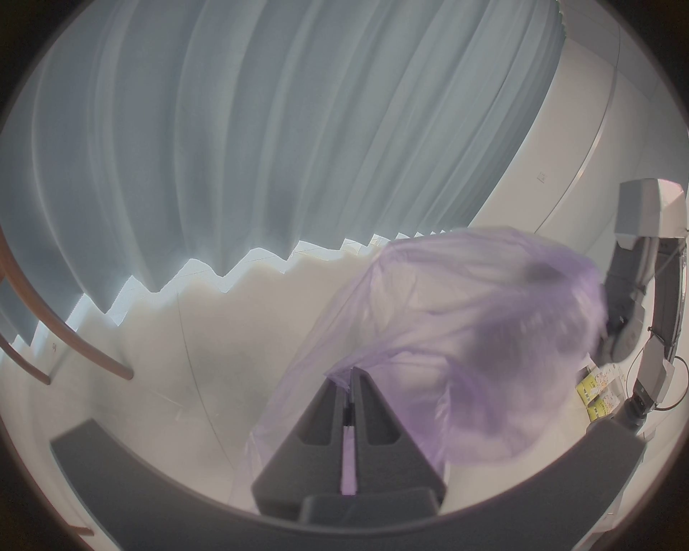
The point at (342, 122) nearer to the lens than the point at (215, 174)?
nope
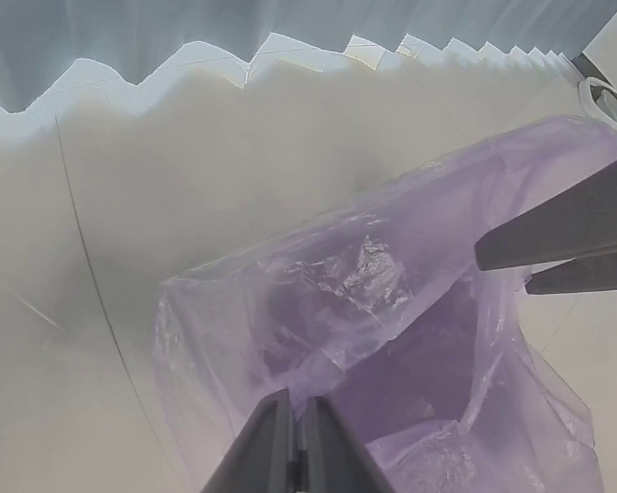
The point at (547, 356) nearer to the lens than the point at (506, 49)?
yep
